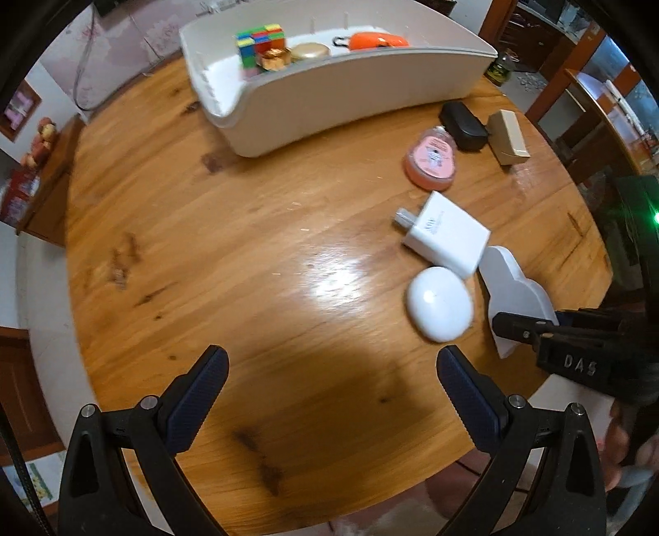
**Guess how far the white bin at 329,94 is from the lens. [centimeters] Roughly is fine.**
16cm

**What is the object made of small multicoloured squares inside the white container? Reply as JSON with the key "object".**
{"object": "puzzle cube"}

**I'd like the distance from the camera to the oval case at 439,309. [centimeters] Roughly is fine.**
16cm

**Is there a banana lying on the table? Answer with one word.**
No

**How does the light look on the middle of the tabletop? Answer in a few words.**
Bright, with a glossy glare spot

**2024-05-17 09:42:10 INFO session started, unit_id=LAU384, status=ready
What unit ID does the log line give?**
The unit ID in the log line is LAU384.

**For this photo, is the round wooden table at 205,247 or the spot at pixel 462,96 closer to the camera?**
the round wooden table at 205,247

